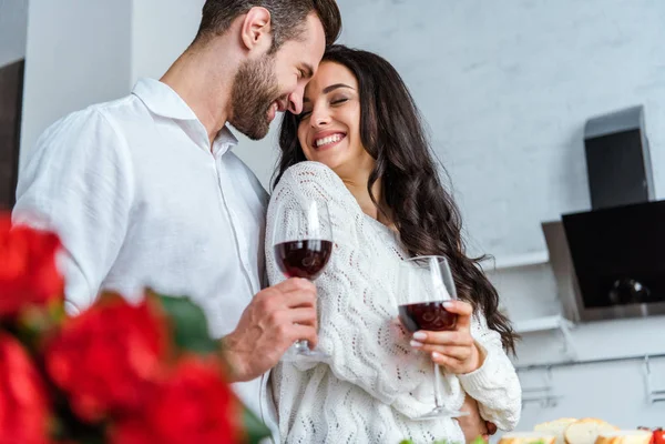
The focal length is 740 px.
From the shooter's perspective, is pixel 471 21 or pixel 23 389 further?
pixel 471 21

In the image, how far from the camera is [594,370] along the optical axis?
386 cm

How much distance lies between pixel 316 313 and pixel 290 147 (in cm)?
92

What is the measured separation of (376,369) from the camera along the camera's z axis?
1.25 metres

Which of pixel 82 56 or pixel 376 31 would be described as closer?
pixel 82 56

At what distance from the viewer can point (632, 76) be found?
4180 mm

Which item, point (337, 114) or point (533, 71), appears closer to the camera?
point (337, 114)

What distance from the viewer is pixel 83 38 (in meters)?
2.94

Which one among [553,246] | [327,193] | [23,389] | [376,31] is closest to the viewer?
[23,389]

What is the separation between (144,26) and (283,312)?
220 centimetres

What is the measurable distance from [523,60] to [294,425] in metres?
3.60

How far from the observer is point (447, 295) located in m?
1.13

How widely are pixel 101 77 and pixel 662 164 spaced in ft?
9.73

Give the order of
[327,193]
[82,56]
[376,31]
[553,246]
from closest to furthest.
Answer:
[327,193]
[82,56]
[553,246]
[376,31]

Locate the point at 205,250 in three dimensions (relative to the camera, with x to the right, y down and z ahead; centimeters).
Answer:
(-24, 5, 142)

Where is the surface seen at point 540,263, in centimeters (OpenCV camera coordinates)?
(115, 23, 407)

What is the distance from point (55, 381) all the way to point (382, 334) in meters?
1.04

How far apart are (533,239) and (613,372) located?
2.79 feet

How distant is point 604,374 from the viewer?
12.6ft

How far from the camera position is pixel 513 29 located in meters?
4.52

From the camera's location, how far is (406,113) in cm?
203

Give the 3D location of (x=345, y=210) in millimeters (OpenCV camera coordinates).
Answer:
(26, -24, 1496)

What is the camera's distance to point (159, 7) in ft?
9.96
